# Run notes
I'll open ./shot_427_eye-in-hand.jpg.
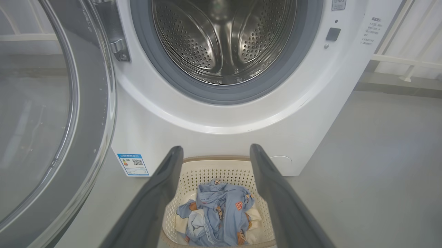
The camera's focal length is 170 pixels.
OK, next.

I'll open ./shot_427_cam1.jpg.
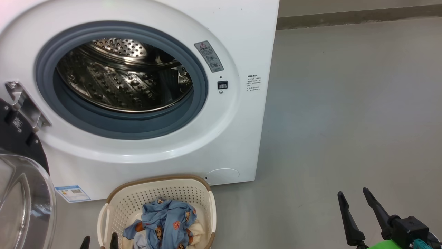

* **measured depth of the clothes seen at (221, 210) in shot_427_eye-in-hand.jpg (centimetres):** 40
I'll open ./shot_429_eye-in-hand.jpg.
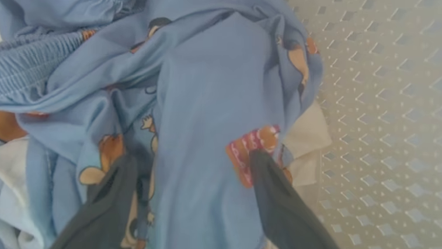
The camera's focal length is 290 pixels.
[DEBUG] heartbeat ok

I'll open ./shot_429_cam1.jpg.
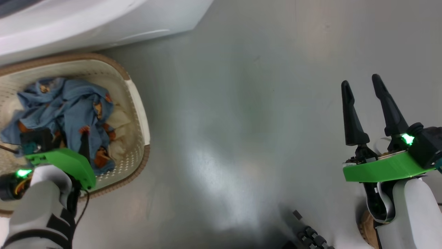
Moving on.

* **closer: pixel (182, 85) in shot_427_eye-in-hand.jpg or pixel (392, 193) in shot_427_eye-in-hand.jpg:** pixel (182, 85) in shot_427_eye-in-hand.jpg
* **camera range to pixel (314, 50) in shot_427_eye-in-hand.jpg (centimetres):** 32
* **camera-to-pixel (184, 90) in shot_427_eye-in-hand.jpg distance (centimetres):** 35
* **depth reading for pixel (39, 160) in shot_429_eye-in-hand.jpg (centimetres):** 10
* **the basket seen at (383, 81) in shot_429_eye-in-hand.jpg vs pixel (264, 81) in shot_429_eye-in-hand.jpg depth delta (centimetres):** 4
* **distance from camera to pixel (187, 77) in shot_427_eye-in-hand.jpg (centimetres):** 36
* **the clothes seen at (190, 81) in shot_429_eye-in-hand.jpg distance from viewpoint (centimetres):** 9
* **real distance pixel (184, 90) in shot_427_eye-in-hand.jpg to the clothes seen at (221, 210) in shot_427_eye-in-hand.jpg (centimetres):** 29
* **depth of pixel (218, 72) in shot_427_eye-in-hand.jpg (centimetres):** 38
